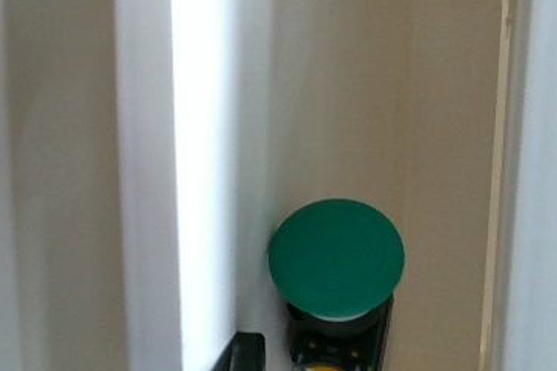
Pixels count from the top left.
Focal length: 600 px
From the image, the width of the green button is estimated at 1.6 inches.
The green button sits 7.1 inches from the camera.
